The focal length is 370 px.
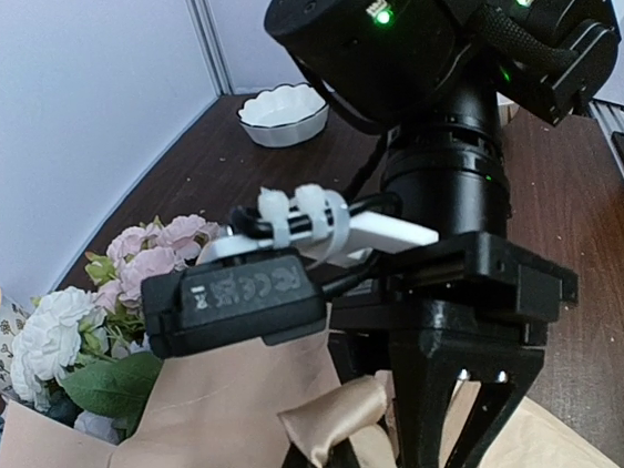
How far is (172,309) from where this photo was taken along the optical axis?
95 millimetres

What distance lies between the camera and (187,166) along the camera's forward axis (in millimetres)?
542

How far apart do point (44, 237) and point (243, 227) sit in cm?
47.3

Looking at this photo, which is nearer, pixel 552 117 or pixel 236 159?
pixel 552 117

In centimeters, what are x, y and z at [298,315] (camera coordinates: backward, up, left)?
(-10.3, -2.3, 0.4)

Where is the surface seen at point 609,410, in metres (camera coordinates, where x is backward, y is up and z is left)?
(-0.210, -0.139, -0.240)

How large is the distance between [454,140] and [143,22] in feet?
2.001

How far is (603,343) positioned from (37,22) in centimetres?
73.8

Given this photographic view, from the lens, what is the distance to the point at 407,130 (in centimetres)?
15.5

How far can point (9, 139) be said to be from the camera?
355 millimetres

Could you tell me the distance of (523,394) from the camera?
0.117m

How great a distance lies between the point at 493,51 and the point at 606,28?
61 mm

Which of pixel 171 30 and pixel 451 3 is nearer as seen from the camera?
pixel 451 3

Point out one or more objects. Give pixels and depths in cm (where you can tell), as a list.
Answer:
- peach satin ribbon [334,414]: 8.0 cm
- white scalloped bowl [280,115]

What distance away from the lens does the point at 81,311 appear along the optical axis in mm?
224

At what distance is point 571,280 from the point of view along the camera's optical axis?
4.47 inches

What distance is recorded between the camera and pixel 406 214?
5.72 inches

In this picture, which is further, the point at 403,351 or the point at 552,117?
the point at 552,117
